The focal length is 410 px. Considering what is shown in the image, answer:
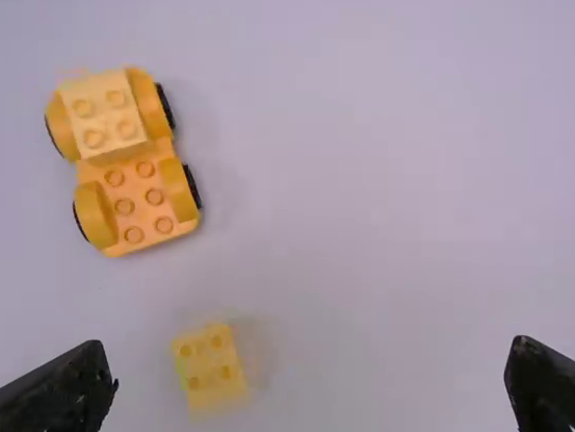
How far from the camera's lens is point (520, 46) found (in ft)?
0.906

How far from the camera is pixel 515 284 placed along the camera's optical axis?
26.2cm

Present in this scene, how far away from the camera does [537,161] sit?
0.271 metres

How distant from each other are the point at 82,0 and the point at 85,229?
14.0cm

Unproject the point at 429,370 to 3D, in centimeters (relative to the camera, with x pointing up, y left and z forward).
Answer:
(-9.6, -8.9, 25.0)

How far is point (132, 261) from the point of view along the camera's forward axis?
9.20 inches

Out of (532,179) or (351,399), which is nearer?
(351,399)

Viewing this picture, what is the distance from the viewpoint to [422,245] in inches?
10.06

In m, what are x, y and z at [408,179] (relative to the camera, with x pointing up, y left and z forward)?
(0.023, -0.077, 0.258)

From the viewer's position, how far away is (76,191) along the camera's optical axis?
0.677 ft

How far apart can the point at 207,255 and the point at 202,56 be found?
0.392ft

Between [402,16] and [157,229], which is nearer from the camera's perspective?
[157,229]

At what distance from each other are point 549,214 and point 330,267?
158mm

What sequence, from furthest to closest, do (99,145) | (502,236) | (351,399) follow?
(502,236) → (351,399) → (99,145)

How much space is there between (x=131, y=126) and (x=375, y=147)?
14.3 centimetres

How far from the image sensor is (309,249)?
0.809 ft

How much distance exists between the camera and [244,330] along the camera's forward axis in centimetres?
23.8

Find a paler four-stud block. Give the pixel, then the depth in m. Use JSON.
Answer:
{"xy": [105, 115], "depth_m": 0.200}
